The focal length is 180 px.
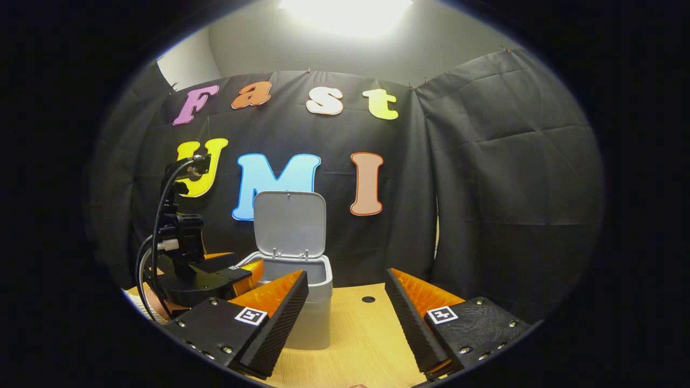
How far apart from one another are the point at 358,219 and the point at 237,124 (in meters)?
0.76

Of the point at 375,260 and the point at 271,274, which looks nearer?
the point at 271,274

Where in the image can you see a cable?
[155, 237]

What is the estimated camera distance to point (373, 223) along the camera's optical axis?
2.477 feet

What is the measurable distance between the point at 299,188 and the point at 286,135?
0.28m

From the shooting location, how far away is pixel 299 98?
27.53 inches

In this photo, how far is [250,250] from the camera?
592 mm

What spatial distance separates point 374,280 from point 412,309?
783 mm

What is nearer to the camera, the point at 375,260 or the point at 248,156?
the point at 248,156

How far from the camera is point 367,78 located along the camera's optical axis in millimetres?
826

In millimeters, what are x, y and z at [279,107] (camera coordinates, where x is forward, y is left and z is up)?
(667, 329, 509)

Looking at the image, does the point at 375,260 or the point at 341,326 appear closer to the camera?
the point at 341,326

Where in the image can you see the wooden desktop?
(361, 334)

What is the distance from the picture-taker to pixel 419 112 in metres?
0.82

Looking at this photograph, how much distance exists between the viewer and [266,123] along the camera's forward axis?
0.64 metres

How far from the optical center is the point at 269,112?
651 mm

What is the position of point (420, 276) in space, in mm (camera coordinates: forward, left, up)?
(738, -378, -452)

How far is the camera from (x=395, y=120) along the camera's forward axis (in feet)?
2.67

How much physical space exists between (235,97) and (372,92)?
78.1cm
